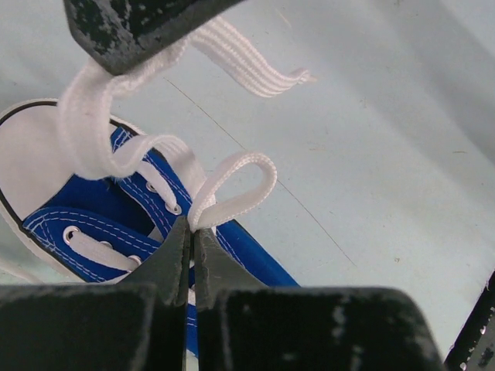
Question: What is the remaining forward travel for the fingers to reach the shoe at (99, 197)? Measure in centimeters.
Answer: 2.1 cm in the pointing direction.

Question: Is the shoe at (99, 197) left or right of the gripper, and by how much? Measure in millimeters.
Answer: My estimate is 47 mm left.

